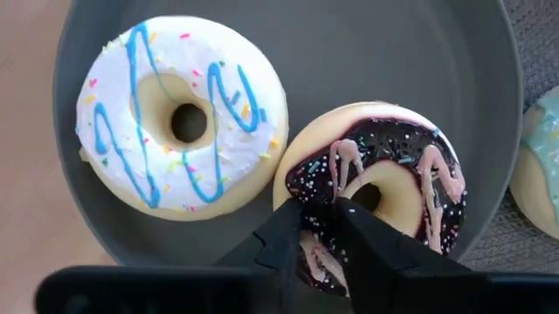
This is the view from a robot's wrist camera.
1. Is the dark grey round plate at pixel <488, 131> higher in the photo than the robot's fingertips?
Yes.
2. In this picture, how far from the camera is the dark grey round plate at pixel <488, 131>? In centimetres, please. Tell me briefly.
Approximately 13.9 cm.
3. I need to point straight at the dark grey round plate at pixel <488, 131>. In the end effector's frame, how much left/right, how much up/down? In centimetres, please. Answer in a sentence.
You'd move 9.2 cm to the right and 2.1 cm up.
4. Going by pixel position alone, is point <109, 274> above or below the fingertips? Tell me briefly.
In the picture, point <109, 274> is below the fingertips.
